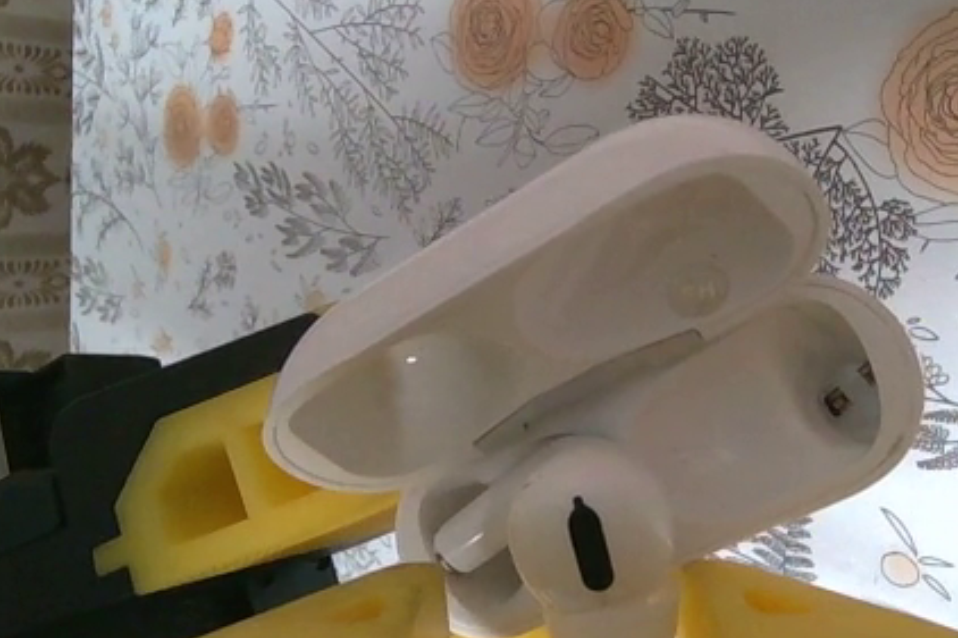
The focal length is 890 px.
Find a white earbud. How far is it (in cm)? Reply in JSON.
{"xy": [586, 564], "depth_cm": 8.8}
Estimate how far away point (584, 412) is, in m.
0.097
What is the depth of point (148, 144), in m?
0.450
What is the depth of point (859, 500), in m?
0.204
